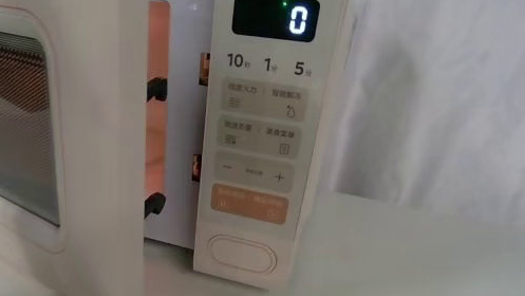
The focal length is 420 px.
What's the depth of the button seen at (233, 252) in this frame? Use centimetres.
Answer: Its depth is about 34.0 centimetres.
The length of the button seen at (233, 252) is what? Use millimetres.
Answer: 55 millimetres end to end.
